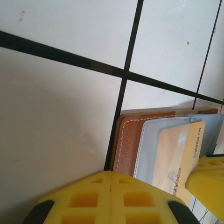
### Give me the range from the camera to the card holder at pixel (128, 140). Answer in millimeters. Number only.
94

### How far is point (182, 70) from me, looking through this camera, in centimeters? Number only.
12.9

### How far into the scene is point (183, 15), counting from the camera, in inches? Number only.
4.4

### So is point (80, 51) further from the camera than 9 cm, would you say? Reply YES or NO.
NO.

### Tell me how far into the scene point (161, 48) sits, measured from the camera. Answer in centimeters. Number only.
10.3

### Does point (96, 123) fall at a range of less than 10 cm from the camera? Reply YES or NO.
YES.

